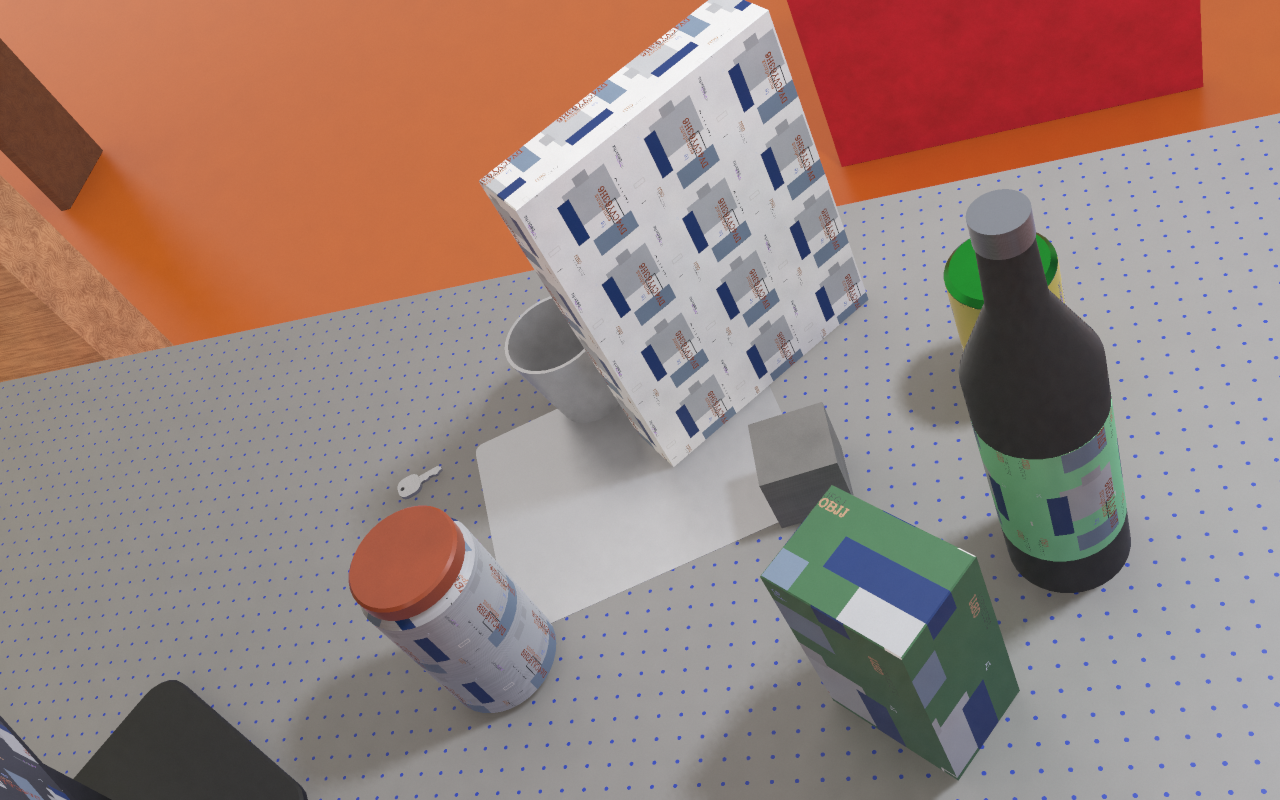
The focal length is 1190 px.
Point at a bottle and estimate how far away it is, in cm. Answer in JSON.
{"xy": [1041, 411], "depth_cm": 61.7}
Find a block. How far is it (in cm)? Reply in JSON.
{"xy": [797, 461], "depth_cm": 82.5}
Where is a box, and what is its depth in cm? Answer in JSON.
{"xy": [686, 225], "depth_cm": 81.8}
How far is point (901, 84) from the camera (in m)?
2.254
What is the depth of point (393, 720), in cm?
88.9
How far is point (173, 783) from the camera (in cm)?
91.7
